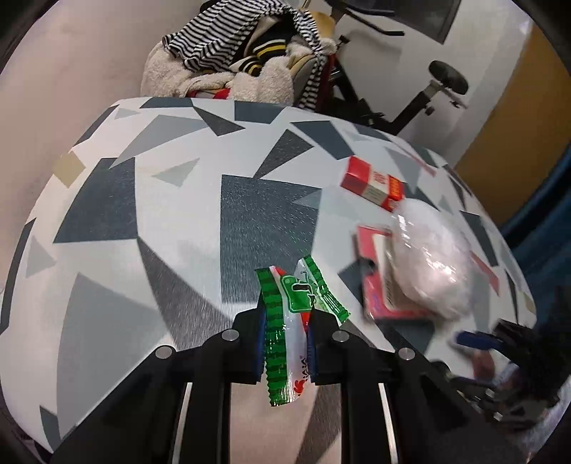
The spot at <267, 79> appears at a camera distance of 0.466 metres.
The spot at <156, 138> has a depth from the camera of 0.255 metres.
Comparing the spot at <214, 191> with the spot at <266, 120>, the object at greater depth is the spot at <266, 120>.
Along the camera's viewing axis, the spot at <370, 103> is 1.042 metres out.
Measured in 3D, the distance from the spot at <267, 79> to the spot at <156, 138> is 0.370 metres.
